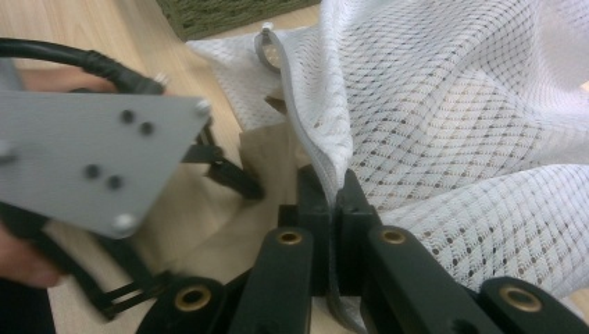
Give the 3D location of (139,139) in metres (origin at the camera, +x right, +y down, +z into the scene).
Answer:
(-0.054, -0.009, 0.106)

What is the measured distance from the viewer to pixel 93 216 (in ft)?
0.330

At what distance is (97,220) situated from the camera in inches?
3.96

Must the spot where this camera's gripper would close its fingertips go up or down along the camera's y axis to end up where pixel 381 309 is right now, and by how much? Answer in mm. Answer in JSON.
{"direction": "down", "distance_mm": 25}

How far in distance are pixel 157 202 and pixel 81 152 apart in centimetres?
13.2

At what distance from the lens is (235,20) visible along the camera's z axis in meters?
0.296

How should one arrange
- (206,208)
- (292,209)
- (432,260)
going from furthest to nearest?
(206,208) > (292,209) > (432,260)

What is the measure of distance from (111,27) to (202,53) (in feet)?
0.326

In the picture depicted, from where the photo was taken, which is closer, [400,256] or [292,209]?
[400,256]

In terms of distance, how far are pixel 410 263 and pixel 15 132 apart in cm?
12.2

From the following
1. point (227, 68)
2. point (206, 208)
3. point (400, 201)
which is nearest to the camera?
point (400, 201)

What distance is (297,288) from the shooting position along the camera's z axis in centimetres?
5.5

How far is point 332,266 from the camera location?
0.273 ft

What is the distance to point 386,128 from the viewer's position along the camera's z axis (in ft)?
0.500

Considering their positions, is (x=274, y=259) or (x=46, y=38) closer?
(x=274, y=259)

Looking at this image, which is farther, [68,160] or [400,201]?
[400,201]

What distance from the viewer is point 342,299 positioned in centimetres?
8.4

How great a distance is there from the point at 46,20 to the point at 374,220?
1.192 ft

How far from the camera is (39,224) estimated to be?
0.408ft

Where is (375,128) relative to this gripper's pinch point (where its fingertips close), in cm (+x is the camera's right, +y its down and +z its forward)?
(3.2, -2.6, 4.0)

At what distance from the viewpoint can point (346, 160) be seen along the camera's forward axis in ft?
0.312

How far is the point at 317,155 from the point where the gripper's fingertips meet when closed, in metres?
0.021

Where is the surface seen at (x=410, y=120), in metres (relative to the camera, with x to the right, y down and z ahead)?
(0.061, -0.024, 0.157)

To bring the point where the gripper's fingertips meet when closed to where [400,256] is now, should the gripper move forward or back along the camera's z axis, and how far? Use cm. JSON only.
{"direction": "back", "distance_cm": 4.9}

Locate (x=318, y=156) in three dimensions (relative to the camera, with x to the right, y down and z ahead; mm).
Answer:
(8, -3, 94)

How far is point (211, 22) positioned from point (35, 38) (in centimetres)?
16.1

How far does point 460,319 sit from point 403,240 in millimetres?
23
